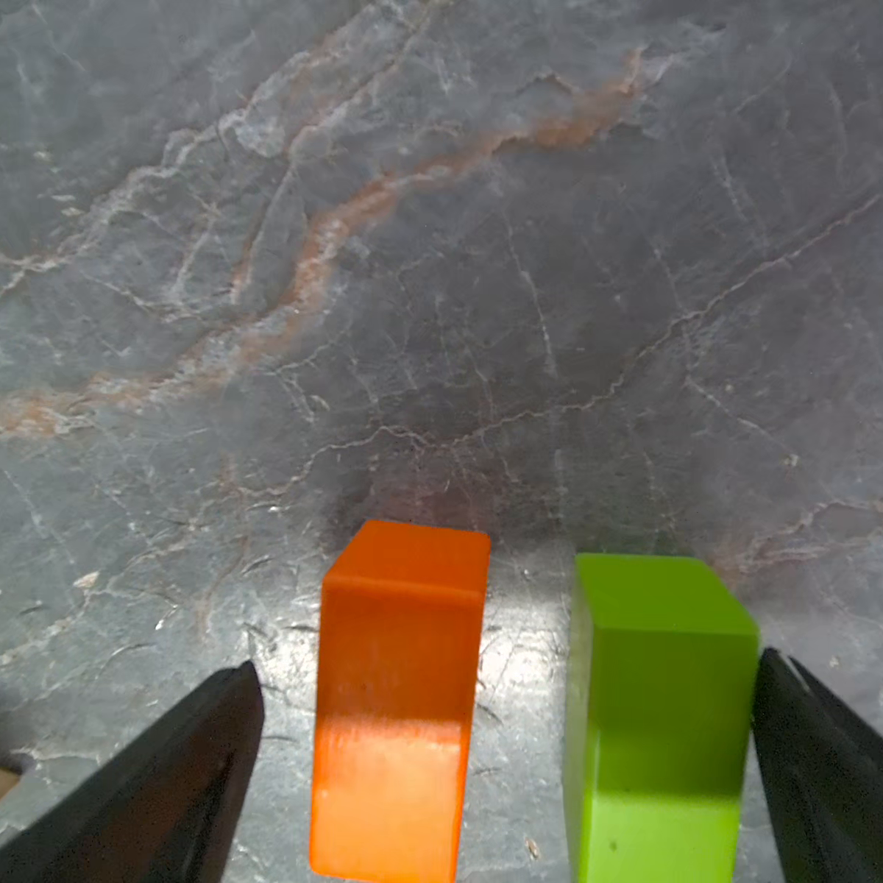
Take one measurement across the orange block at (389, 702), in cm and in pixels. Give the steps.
True size ~ 2.9 cm
Edges: (317, 695), (473, 712)
Size in pixels = sqrt((473 - 317)**2 + (712 - 695)**2) = 157 px
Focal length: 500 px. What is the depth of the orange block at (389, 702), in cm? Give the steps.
Depth = focal length * true size / size in pixels = 500 * 2.9 / 157 = 9.2 cm
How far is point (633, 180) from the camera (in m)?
0.11
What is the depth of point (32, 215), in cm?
11.1
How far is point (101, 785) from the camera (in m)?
0.06
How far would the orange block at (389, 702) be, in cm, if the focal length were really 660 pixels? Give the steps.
Depth = focal length * true size / size in pixels = 660 * 2.9 / 157 = 12.2 cm
